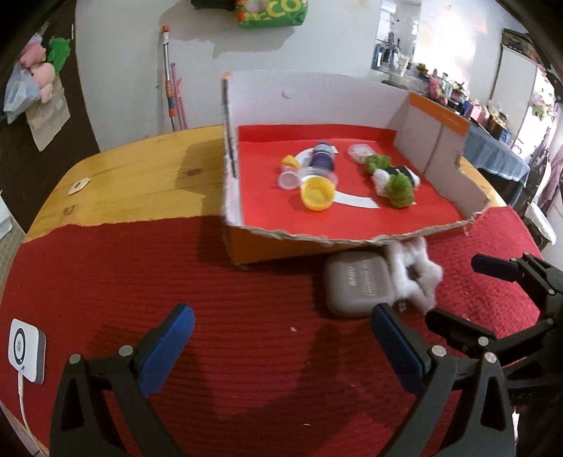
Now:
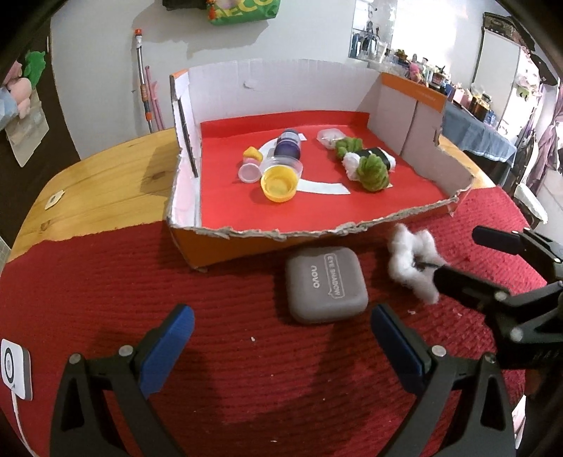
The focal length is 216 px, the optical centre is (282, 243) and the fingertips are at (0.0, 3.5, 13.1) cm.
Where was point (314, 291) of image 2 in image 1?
[351, 288]
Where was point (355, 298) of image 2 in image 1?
[385, 296]
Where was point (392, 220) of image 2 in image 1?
[418, 235]
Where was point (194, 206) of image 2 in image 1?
[236, 206]
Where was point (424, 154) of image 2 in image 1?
[445, 175]
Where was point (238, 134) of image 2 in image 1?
[274, 141]
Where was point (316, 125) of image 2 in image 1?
[347, 139]
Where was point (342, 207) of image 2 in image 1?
[372, 220]
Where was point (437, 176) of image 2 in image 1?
[456, 197]
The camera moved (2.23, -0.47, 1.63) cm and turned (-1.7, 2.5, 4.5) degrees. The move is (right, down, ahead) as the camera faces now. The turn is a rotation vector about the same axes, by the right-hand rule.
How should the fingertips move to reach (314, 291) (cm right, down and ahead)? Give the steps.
Same point in image 1: (351, 288)
Lens distortion: too large to triangulate
Depth by eye ~ 11.9 cm
Right of the camera = (x - centre x) * depth / focal length = (314 - 282) * 11.9 / 216 = 1.8 cm
Down from the camera = (y - centre y) * depth / focal length = (291 - 243) * 11.9 / 216 = 2.6 cm
From the fingertips = (right, down, depth) - fingertips = (1.8, 2.6, 11.9) - (0.0, 3.5, 13.1) = (1.8, -0.9, -1.2) cm
Between the fingers? maybe
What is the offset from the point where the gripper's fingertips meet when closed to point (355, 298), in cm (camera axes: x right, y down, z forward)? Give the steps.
Same point in image 1: (385, 296)
Lens distortion: too large to triangulate
Depth by eye ~ 11.7 cm
Right of the camera ~ 4.2 cm
Down from the camera ~ 3.2 cm
From the fingertips = (right, down, depth) - fingertips = (4.2, 3.2, 11.7) - (0.0, 3.5, 13.1) = (4.2, -0.3, -1.4) cm
Between the fingers? maybe
